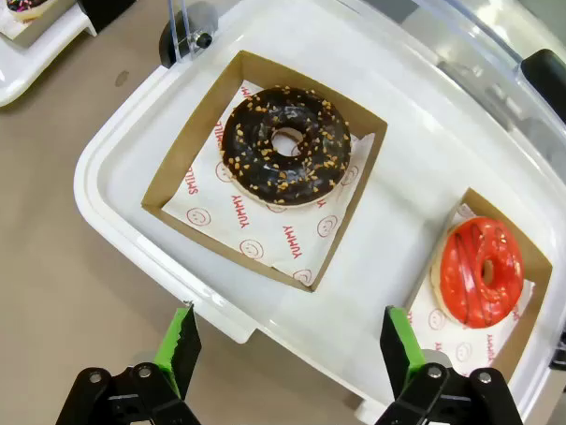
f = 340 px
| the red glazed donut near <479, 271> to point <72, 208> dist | 32.5 cm. |
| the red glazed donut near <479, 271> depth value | 22.7 cm. |
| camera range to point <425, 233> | 26.5 cm. |
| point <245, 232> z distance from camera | 24.5 cm. |
